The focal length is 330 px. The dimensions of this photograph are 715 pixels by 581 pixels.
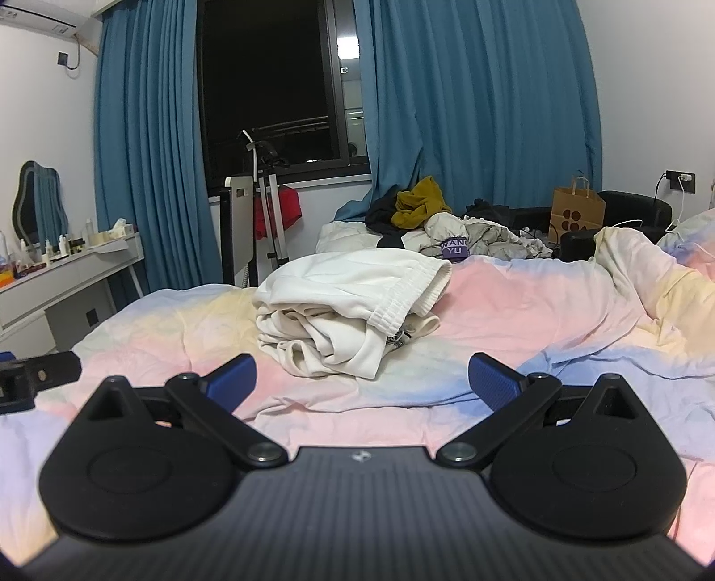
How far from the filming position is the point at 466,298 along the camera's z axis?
0.59 m

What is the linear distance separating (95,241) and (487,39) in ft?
8.27

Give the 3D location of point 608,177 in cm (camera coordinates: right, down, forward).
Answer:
(152.9, -63.6, 159.7)

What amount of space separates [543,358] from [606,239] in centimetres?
53.9

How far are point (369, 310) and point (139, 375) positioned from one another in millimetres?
378

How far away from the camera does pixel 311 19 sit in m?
1.56

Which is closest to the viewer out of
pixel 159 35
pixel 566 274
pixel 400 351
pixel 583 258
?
pixel 400 351

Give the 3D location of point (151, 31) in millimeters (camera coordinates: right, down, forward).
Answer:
(-1380, -1601, 1357)

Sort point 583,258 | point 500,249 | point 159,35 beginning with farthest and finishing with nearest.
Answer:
point 159,35 > point 500,249 > point 583,258

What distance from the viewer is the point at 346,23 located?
5.136 feet

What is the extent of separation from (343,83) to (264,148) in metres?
0.77

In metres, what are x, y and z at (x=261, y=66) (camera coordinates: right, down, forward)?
(-0.630, -1.299, 1.663)

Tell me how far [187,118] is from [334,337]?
71.19 inches

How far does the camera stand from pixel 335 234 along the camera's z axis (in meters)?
1.42

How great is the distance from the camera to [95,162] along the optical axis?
1.61 m

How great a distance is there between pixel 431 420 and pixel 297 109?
1.89 m

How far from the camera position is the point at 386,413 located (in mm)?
363

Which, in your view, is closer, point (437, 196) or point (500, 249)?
point (500, 249)

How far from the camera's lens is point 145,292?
184.0cm

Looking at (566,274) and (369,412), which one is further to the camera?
(566,274)

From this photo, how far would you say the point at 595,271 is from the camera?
61.2cm

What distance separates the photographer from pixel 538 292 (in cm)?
57.6

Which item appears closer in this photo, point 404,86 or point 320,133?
point 404,86
